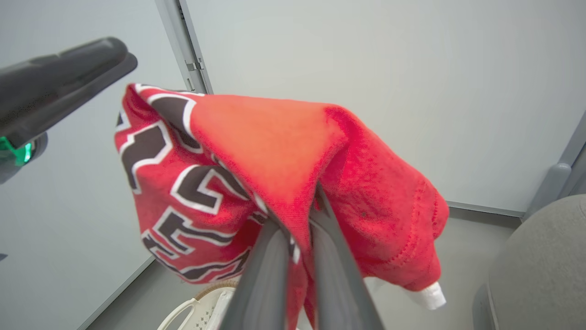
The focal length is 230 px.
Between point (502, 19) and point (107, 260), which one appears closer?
point (502, 19)

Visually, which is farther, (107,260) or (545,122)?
(107,260)

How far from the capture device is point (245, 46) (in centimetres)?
63.0

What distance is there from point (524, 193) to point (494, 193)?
0.203 feet

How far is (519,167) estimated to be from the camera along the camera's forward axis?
1.678 feet

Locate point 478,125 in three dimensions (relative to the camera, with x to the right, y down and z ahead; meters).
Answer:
(0.426, -0.087, 0.505)

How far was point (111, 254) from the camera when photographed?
1.693 feet

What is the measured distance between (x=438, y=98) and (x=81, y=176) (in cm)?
79.4

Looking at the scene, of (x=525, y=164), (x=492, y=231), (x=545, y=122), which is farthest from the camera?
(x=492, y=231)

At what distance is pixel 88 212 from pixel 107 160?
116 millimetres

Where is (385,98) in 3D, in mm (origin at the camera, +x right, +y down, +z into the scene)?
(231, -161, 558)

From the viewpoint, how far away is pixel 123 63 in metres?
0.111

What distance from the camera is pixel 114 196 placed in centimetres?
50.8

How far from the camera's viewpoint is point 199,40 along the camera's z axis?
67.3 centimetres

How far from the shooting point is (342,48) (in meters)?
0.536

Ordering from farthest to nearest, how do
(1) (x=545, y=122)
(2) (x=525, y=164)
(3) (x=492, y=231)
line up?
(3) (x=492, y=231) > (2) (x=525, y=164) > (1) (x=545, y=122)

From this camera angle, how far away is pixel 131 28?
490mm

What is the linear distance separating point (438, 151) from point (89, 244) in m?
0.850

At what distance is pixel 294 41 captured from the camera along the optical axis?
1.866 feet

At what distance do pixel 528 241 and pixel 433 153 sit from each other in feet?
0.984

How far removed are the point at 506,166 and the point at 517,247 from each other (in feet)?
0.905

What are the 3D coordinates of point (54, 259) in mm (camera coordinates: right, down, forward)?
(-472, 191, 420)
